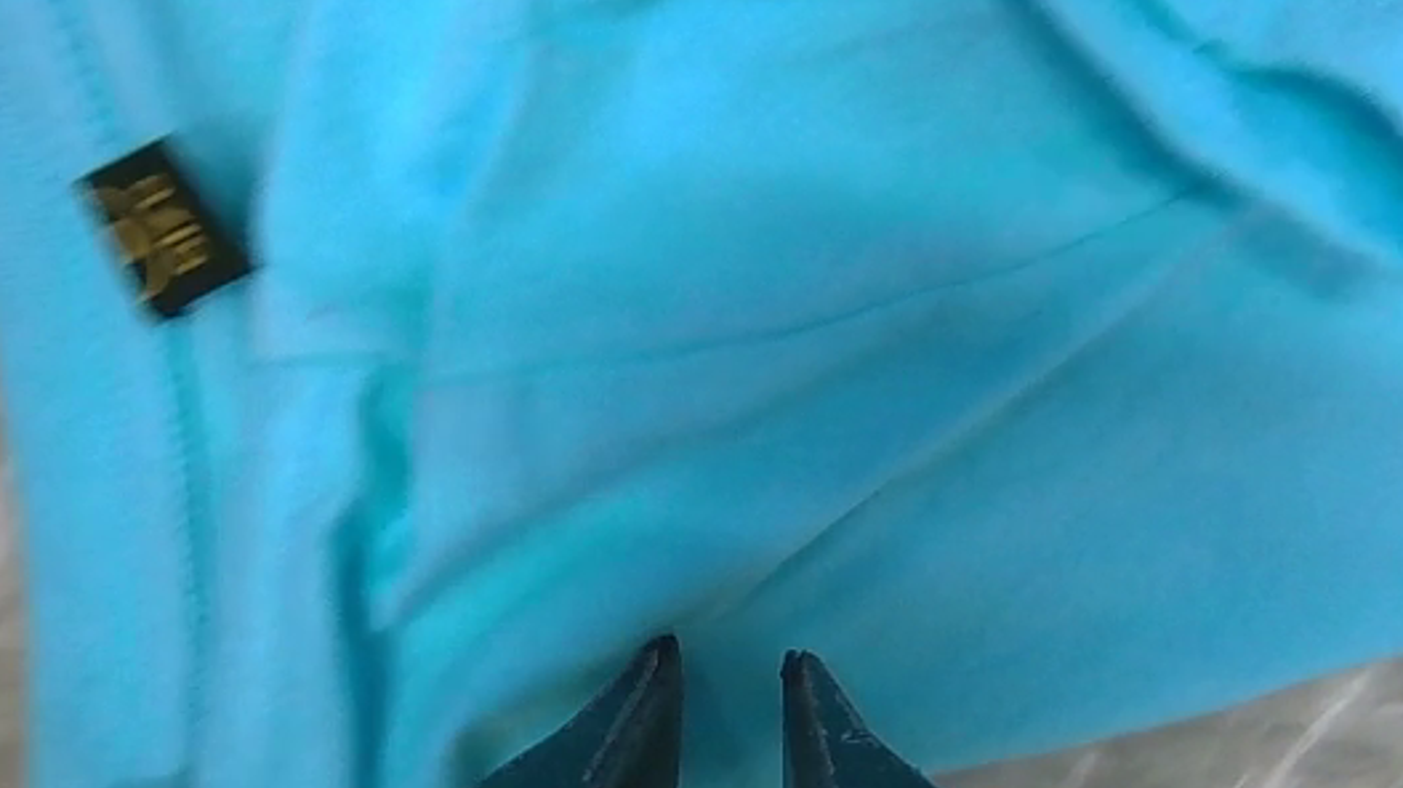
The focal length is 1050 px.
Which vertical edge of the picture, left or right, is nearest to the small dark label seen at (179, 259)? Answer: left
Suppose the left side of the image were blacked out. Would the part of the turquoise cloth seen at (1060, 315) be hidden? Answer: no
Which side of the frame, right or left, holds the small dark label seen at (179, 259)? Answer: left
